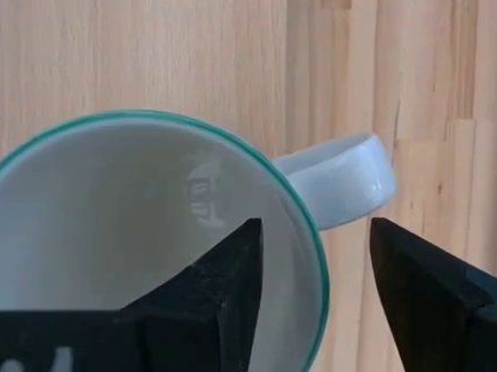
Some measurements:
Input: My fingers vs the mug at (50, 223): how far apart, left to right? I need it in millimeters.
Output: Left 80 mm.
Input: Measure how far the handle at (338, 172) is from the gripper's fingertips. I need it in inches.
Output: Approximately 0.9 in.
